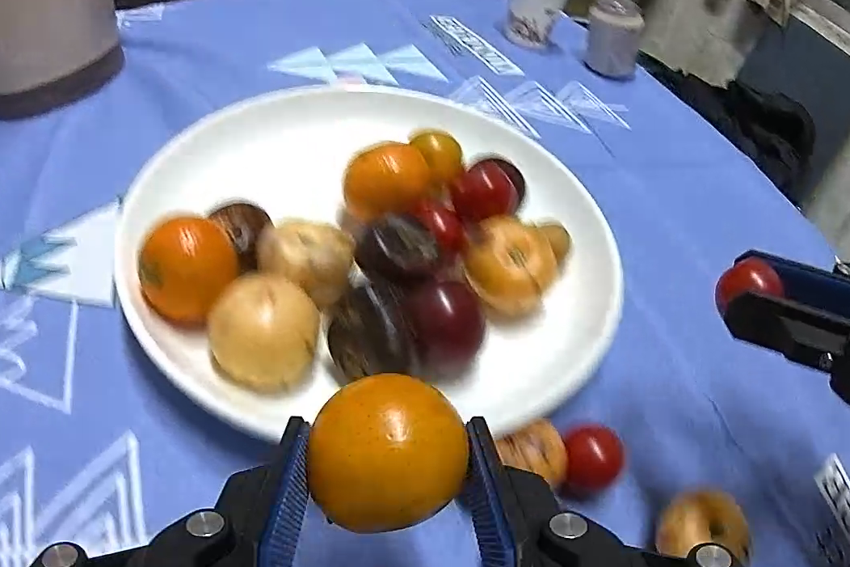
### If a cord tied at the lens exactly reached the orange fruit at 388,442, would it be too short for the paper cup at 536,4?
Yes.

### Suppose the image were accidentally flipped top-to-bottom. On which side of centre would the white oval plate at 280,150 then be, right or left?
Left.

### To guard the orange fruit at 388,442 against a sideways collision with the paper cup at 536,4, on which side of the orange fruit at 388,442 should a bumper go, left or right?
Right.

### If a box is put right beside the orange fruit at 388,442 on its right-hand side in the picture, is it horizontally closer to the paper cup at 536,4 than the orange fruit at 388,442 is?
Yes.

